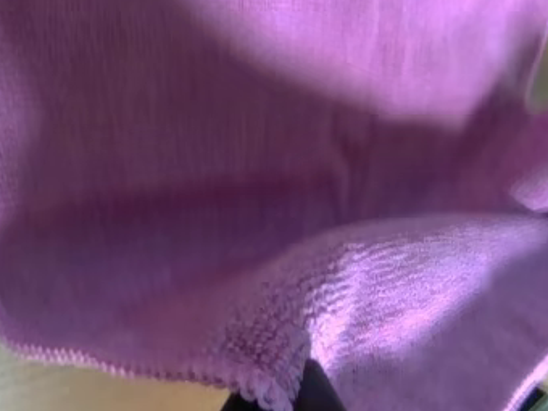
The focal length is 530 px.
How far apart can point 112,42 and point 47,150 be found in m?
0.03

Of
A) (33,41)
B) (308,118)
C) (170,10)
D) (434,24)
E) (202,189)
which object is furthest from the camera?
(434,24)

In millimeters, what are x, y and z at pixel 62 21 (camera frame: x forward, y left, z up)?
(125, 51, 44)

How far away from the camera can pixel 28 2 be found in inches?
4.70

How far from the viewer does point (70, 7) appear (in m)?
0.12

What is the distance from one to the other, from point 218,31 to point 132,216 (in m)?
0.06

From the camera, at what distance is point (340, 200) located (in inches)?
8.39

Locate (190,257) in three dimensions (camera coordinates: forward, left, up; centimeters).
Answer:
(16.6, 2.6, -1.6)

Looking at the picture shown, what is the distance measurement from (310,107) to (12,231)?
10.7 centimetres

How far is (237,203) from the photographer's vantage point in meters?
0.18

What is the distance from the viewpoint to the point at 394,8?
0.20 meters

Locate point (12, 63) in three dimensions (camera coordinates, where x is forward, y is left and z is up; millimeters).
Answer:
(122, 61, 33)

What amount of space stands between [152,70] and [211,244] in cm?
5.8

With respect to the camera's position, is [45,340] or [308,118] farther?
[308,118]

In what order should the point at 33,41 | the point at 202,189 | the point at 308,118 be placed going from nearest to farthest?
the point at 33,41 → the point at 202,189 → the point at 308,118

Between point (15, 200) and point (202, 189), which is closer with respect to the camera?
point (15, 200)

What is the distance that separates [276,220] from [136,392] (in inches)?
3.15

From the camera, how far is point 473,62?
245 mm

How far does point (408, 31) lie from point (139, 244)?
0.449 ft

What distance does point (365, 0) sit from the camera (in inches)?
7.50

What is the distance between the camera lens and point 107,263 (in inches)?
5.97

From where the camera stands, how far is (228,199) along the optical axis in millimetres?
179

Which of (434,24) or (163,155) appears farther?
(434,24)
